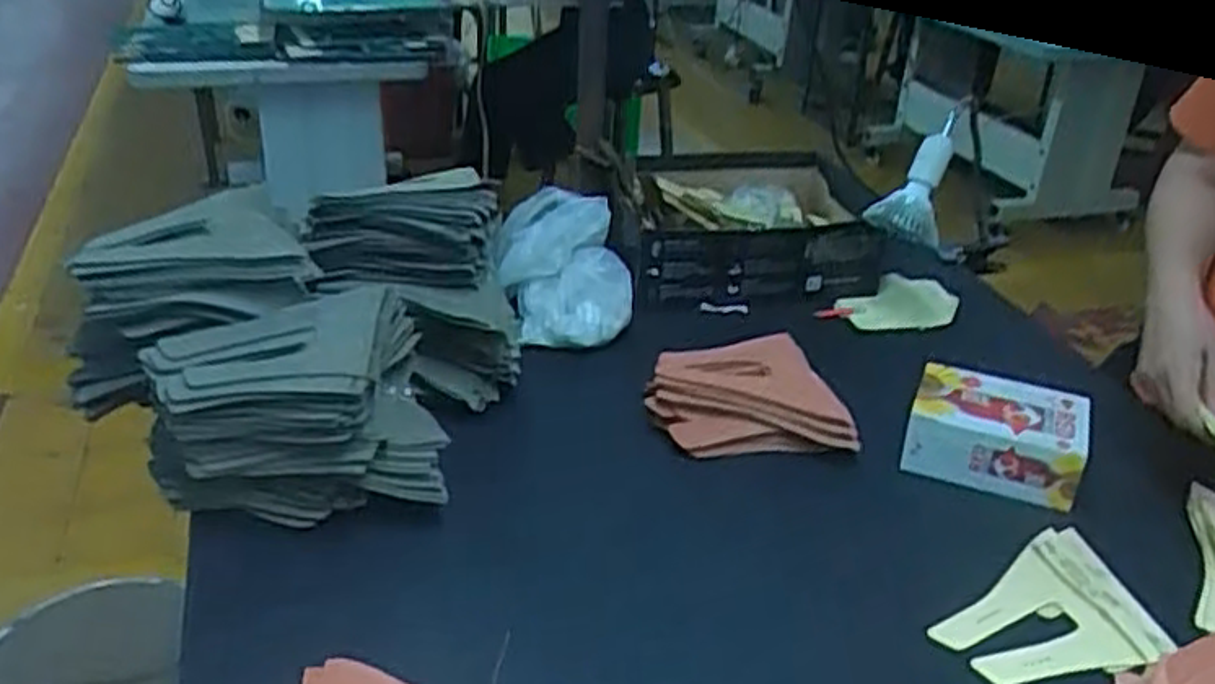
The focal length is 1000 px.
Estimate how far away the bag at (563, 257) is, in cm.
114.1
